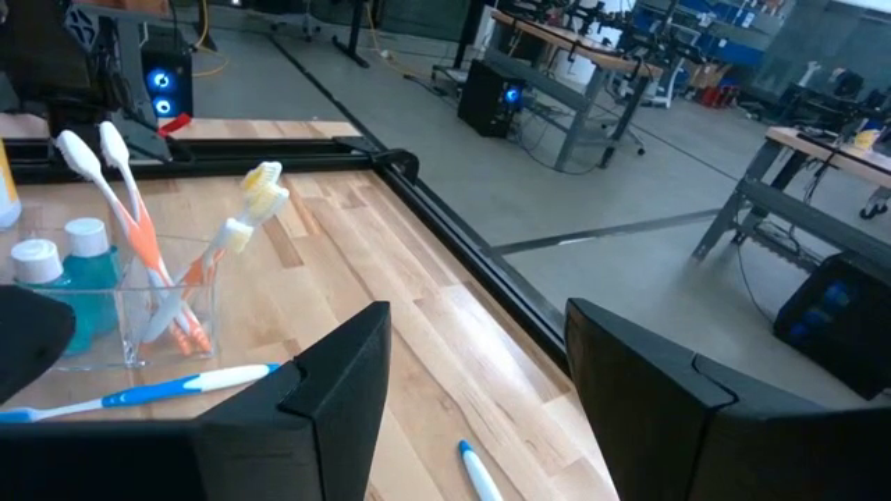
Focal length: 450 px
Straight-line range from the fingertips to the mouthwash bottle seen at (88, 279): 33.5 centimeters.
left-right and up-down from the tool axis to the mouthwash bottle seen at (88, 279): Left by 26.3 centimeters / down by 7.9 centimeters.
